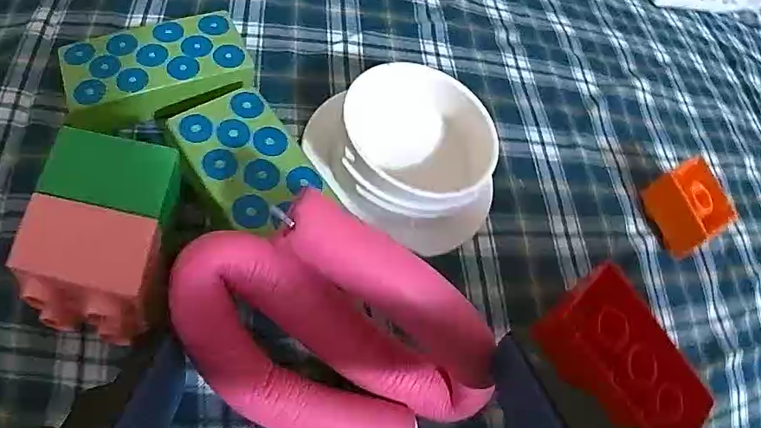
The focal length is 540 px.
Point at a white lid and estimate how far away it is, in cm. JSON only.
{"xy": [414, 161], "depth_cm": 15.0}
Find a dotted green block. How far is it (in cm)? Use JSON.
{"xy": [249, 161], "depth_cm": 14.5}
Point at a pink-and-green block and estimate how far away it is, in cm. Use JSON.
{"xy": [98, 230], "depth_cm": 10.9}
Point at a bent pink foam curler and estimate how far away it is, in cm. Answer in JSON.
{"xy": [327, 343], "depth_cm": 11.3}
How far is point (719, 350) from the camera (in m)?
0.165
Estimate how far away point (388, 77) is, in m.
0.163
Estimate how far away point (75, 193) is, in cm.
11.2
